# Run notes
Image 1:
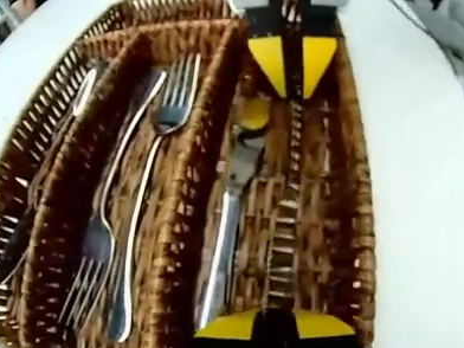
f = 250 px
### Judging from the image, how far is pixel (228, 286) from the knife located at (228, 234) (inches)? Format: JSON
{"value_in": 1.1}

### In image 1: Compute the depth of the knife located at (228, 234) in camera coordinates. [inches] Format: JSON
{"value_in": 5.2}

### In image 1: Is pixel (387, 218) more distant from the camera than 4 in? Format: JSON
{"value": true}

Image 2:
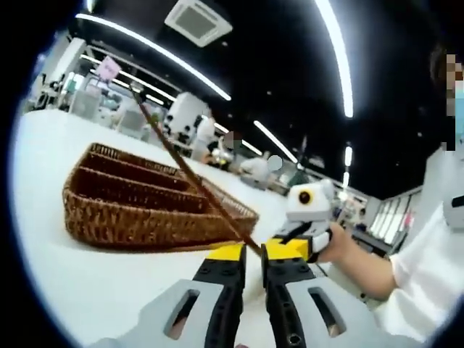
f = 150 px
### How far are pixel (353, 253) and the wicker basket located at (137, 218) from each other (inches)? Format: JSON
{"value_in": 13.8}

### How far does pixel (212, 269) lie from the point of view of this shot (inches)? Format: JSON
{"value_in": 2.8}

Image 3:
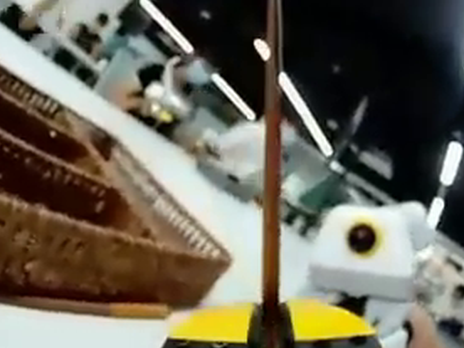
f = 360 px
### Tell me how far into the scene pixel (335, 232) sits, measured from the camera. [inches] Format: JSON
{"value_in": 9.5}

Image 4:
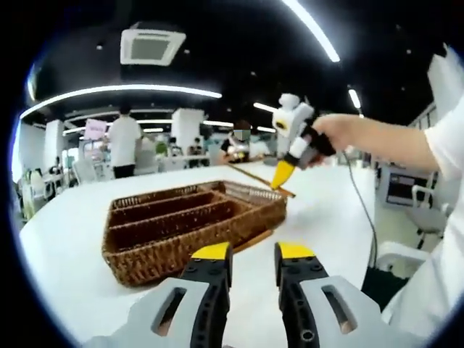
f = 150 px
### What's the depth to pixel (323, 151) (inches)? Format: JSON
{"value_in": 11.1}

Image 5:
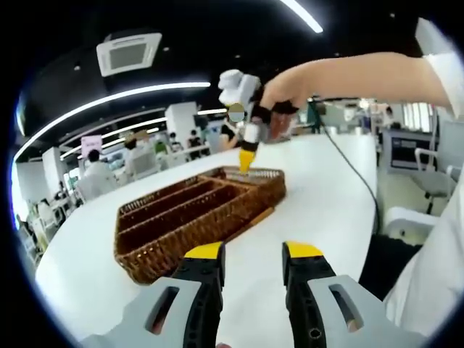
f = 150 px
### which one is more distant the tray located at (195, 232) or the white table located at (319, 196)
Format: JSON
{"value": "white table"}

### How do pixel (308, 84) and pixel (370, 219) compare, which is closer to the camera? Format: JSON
{"value": "pixel (370, 219)"}

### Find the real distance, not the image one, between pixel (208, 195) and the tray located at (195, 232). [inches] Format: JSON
{"value_in": 4.5}

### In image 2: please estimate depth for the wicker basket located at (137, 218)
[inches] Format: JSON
{"value_in": 4.8}

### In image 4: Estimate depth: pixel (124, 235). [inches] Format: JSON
{"value_in": 6.6}

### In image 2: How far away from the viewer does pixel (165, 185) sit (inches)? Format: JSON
{"value_in": 11.8}

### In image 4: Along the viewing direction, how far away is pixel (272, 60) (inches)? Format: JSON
{"value_in": 87.1}

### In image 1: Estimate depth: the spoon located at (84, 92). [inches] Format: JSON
{"value_in": 7.2}

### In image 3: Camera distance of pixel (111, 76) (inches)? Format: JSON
{"value_in": 66.6}

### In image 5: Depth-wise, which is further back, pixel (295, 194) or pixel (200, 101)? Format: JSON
{"value": "pixel (200, 101)"}

